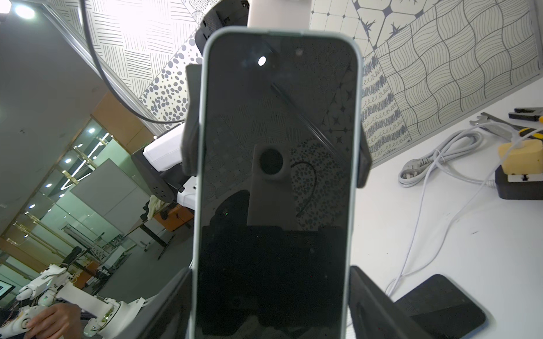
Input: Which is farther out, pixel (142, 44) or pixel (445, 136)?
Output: Pixel (142, 44).
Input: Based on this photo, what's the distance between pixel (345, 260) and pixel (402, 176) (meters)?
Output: Approx. 0.481 m.
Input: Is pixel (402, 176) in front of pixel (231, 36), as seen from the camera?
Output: No.
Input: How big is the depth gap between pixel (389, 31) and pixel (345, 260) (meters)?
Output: Approx. 0.428 m.
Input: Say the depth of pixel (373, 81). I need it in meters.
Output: Approx. 0.569 m.
